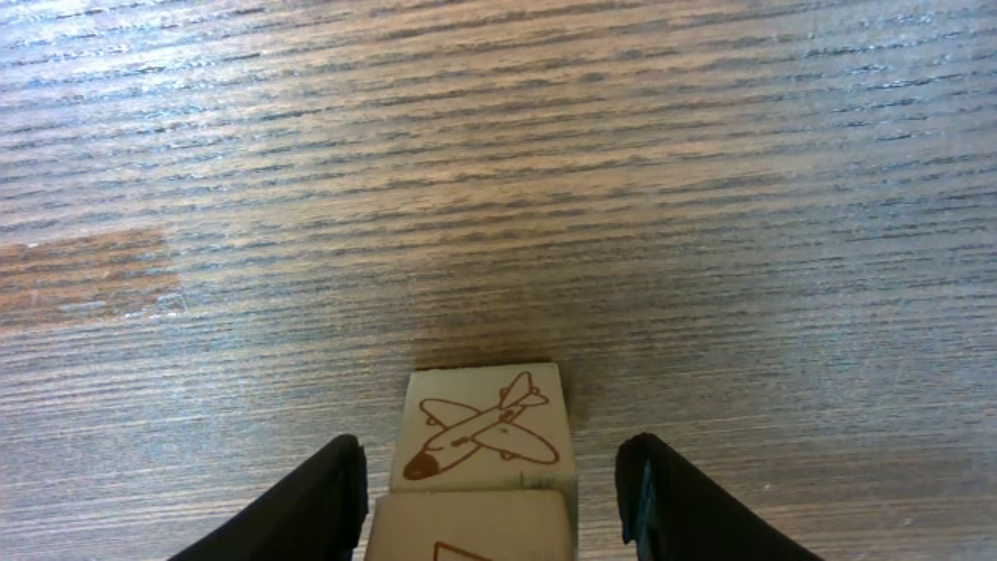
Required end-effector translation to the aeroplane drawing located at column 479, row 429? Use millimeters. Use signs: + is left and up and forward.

[3, 10, -2]

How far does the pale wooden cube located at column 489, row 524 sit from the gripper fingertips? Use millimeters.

23

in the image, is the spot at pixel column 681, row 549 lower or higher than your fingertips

lower

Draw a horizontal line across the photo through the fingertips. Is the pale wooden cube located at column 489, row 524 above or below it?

below

